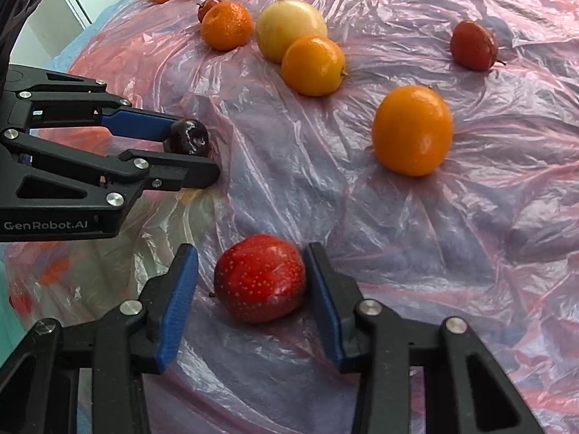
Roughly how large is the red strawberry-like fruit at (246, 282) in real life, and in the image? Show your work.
Actual span ≈ 3.3 cm
Opposite edges: (215, 292), (304, 266)
Span in the image = sqrt((304 - 215)^2 + (292 - 266)^2) = 93 px
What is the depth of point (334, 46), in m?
0.160
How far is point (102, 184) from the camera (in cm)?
11.3
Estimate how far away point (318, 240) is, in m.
0.119
